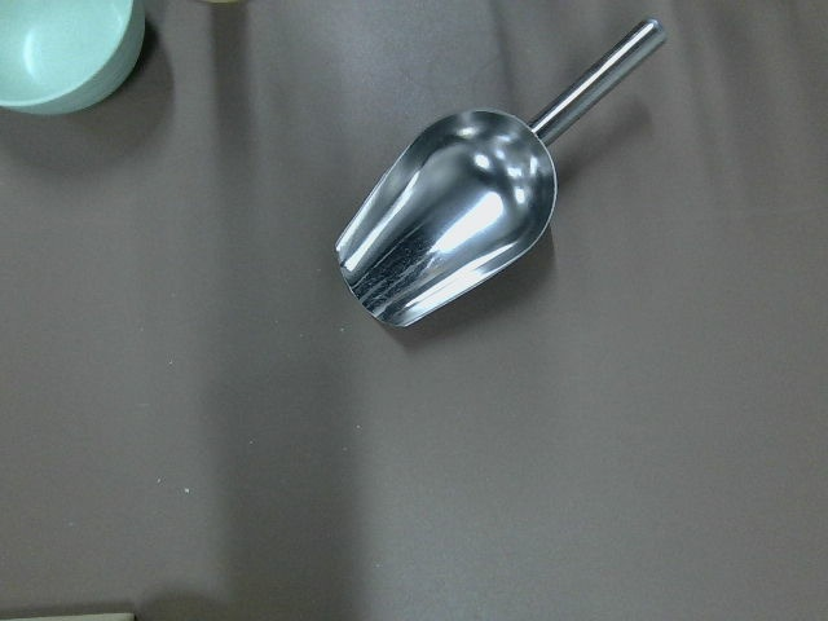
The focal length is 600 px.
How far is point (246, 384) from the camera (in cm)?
38.9
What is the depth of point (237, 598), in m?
0.375
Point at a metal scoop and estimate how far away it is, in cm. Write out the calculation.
Location: (463, 201)
Edge pixels: (460, 113), (553, 206)
Size in the image = sqrt((553 - 460)^2 + (206 - 113)^2) = 132 px
Real size ≈ 7.8 cm
Depth = focal length * real size / size in the image = 600 * 7.8 / 132 = 35.5 cm
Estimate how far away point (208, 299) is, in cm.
39.6
